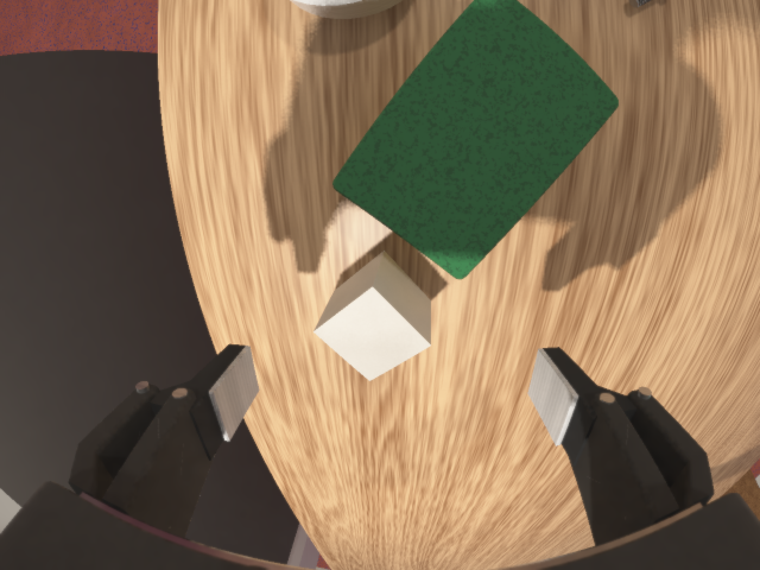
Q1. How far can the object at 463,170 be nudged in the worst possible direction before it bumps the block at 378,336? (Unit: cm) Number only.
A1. 1.9

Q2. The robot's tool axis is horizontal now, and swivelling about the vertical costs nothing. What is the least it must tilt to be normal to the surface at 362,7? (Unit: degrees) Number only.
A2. 0

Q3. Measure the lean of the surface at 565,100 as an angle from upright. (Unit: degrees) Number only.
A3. 90

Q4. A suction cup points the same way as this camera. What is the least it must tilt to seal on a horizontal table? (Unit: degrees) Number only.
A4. 30

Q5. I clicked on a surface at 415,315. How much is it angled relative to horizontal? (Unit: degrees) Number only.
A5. 90

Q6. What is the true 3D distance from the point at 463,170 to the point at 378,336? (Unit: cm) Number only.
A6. 7.2

